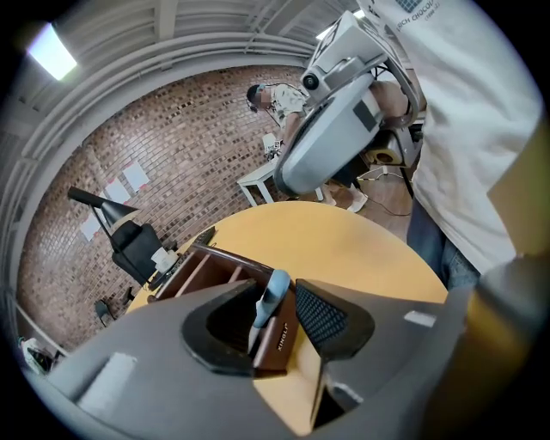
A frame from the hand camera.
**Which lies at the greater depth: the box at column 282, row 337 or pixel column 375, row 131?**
box at column 282, row 337

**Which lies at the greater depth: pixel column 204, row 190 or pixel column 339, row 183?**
pixel column 204, row 190

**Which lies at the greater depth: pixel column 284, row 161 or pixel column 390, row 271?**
pixel column 390, row 271

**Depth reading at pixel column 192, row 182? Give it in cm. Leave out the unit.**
135.2

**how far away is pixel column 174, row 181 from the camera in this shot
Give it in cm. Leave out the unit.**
122.7

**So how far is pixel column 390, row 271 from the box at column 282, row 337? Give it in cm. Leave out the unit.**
15.6

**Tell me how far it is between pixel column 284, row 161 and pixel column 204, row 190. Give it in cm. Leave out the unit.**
164.8

